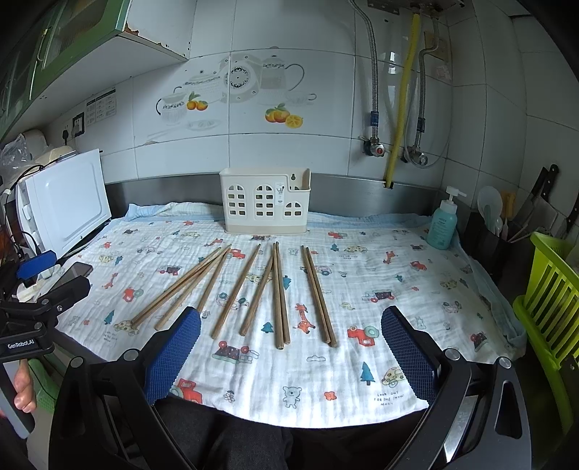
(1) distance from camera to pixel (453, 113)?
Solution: roughly 44.5 cm
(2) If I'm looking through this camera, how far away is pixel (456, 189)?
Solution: roughly 41.5 cm
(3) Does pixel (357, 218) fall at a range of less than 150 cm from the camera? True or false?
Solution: true
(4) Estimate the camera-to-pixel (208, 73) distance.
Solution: roughly 44.2 cm
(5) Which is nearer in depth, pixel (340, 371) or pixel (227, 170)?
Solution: pixel (340, 371)
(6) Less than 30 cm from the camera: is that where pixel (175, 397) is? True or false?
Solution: true
